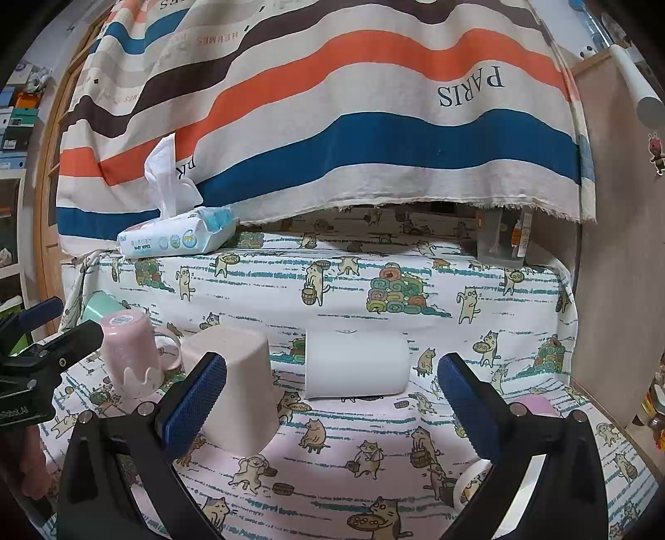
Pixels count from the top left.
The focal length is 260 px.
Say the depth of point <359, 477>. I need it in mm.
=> 164
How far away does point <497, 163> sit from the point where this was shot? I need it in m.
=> 0.223
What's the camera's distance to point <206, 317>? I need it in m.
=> 0.336
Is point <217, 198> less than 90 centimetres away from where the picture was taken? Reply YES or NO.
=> YES
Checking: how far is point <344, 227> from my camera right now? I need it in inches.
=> 18.0
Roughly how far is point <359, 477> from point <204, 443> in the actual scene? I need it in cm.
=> 14.7
